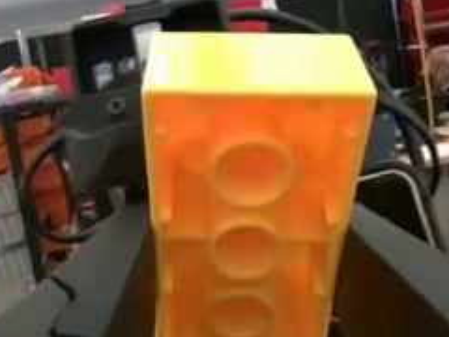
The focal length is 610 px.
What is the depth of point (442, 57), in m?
3.307
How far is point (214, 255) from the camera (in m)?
0.095
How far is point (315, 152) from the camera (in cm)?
8.8
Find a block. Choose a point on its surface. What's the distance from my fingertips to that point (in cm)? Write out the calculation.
Where the fingertips would meet: pixel (246, 229), depth ≈ 10.9 cm
Block: pixel (255, 206), depth ≈ 9.1 cm
Forward = object depth − fingertip depth = 9.1 − 10.9 = -1.8 cm
Right of the fingertips ≈ 0.0 cm
Down from the fingertips ≈ -0.6 cm
Total distance = √(forward² + right² + down²) = √((-1.8)² + 0.0² + (-0.6)²) = 1.9 cm
